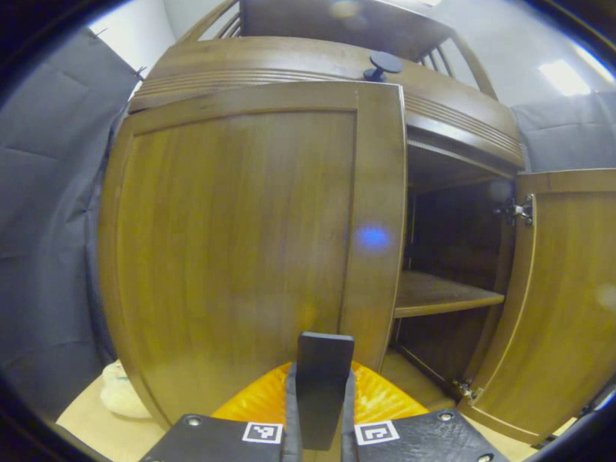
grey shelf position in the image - Not in view.
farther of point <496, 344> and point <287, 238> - Point <496, 344>.
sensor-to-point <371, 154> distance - 15 centimetres.
